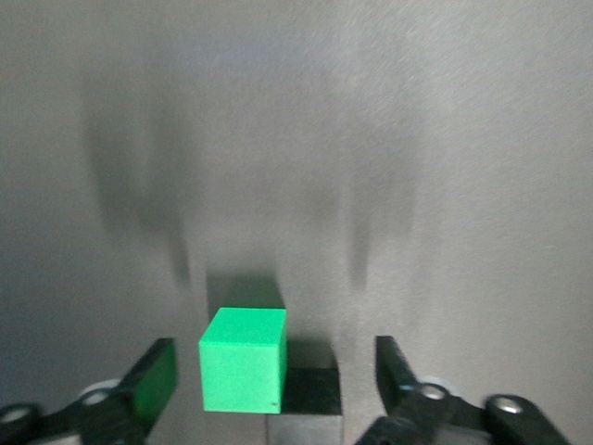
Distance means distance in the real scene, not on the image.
### What is the direct line distance between point (250, 210) and point (467, 168)?
10.6 cm.

### If you measured straight from point (82, 421) to point (497, 118) with a ruler, what would you get?
19.4 cm.

### Depth reading at point (161, 389)?
13.7 cm.

### Estimate the distance from the camera to point (497, 118).
16.5 cm.

### Now determine: point (486, 358) or point (82, 421), which is farther from the camera?
Point (486, 358).

### What's the camera depth reading for point (187, 351)?
19.5 cm.

### Estimate the camera's range to point (250, 210).
17.8 cm.

